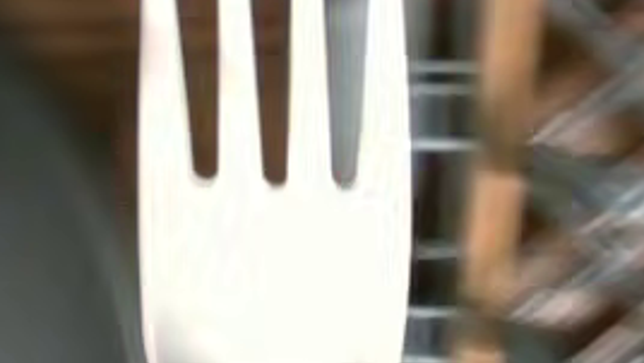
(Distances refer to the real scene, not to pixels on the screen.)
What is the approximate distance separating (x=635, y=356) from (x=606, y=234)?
4.3 centimetres

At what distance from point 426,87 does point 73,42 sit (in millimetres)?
110

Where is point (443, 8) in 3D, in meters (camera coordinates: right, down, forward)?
(0.034, -0.049, 0.234)

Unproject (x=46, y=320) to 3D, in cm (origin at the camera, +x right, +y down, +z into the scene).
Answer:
(-9.3, 4.7, 25.3)

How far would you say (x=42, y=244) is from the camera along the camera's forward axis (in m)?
0.249

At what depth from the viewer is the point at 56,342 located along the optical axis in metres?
0.254

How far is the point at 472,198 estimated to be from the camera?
0.234 m

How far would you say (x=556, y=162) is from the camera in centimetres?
25.2

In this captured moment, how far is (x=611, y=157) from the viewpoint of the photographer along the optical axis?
254 mm

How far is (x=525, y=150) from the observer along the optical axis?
24.7cm

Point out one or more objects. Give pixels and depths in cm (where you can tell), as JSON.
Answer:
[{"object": "fork", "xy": [270, 306]}, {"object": "wooden stick", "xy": [493, 186], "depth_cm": 23.3}]

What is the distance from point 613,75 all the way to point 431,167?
0.063 metres

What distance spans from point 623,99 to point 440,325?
0.089 metres

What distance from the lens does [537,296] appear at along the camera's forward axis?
0.848ft

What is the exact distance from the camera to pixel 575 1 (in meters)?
0.241
